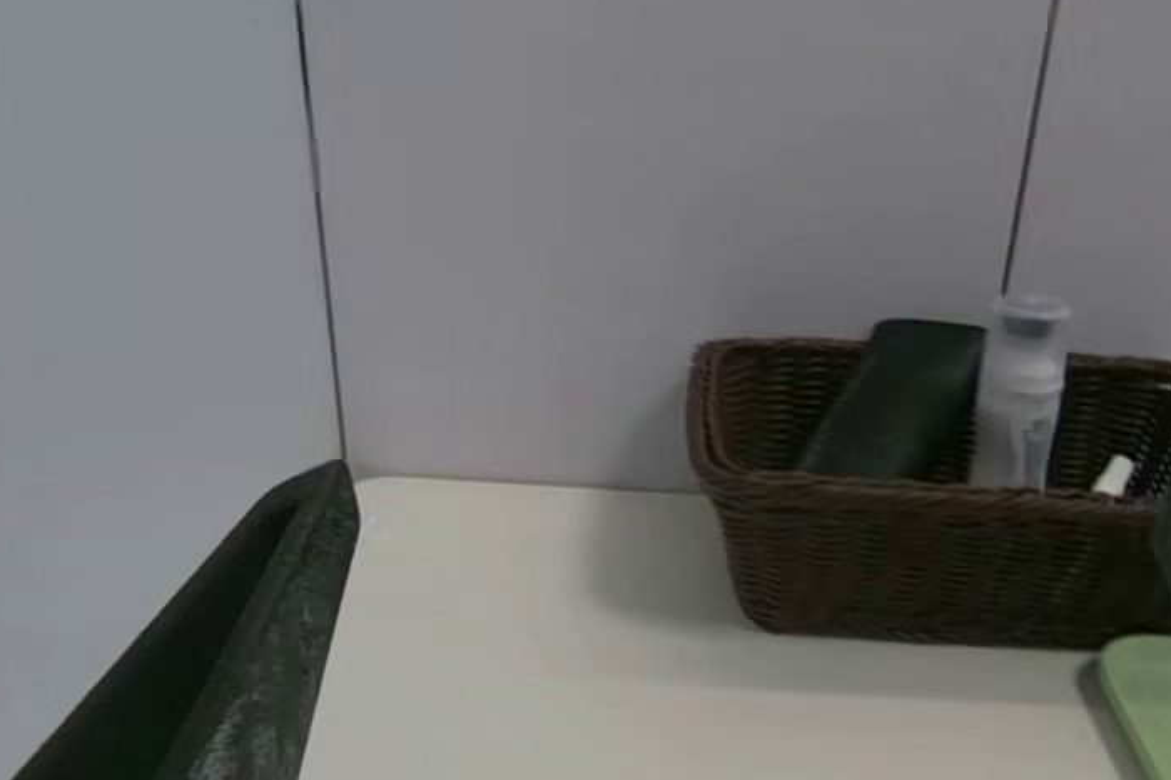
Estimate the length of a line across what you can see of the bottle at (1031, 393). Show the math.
Real span ≈ 3.8 cm
Opposite edges: (980, 386), (1061, 398)
Apparent span = sqrt((1061 - 980)^2 + (398 - 386)^2) = 82 px
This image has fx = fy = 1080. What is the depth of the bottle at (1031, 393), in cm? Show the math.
Depth = focal length * real span / apparent span = 1080 * 3.8 / 82 = 50.0 cm
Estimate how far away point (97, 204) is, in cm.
40.6
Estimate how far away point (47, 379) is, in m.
0.383
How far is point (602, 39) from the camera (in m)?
0.574
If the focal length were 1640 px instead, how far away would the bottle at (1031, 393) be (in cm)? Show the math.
Depth = focal length * real span / apparent span = 1640 * 3.8 / 82 = 76.0 cm
